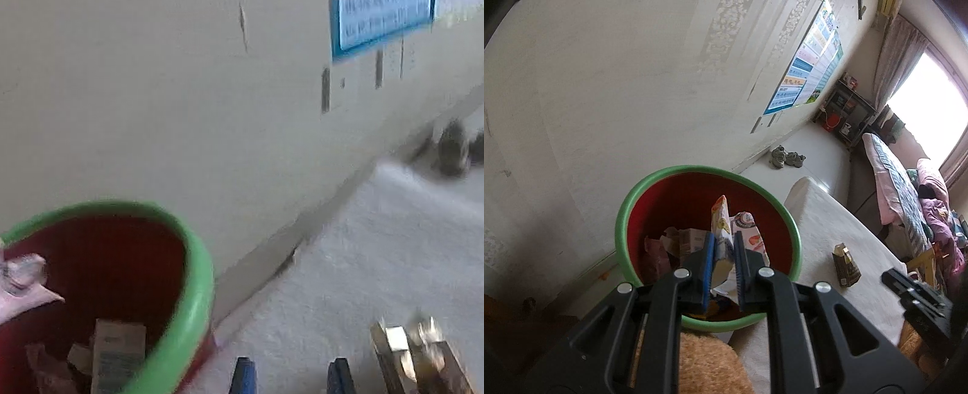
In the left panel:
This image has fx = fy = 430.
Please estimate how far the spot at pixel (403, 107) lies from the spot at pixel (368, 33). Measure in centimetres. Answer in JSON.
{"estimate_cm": 28.3}
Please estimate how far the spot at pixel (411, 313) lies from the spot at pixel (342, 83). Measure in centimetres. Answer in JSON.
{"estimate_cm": 58.9}
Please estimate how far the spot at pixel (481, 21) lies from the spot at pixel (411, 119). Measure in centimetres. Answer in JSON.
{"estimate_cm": 46.2}
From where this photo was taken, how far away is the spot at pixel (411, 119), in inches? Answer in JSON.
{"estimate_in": 41.0}
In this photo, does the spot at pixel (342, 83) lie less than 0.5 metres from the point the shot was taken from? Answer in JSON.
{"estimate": false}
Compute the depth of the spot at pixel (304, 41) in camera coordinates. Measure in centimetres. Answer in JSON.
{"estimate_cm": 66.2}
